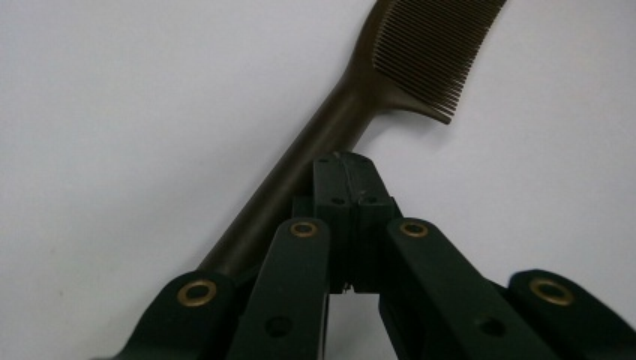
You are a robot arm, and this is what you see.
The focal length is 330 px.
<question>What's nearer the camera in this picture, the point at [317, 257] or the point at [329, 87]?</question>
<answer>The point at [317, 257].</answer>
<question>Out of the comb at [435, 53] and the point at [104, 243], which is closer in?</question>
<answer>The point at [104, 243].</answer>
<question>The point at [233, 120] is further than the point at [353, 333] by how much?</question>
<answer>Approx. 21 millimeters.</answer>
<question>Tell me the distance from the viewpoint to the point at [611, 192].</question>
<answer>Approx. 136 millimeters.</answer>
<question>Tell me the distance from the camera to the point at [153, 80].</question>
<answer>Approx. 128 millimeters.</answer>
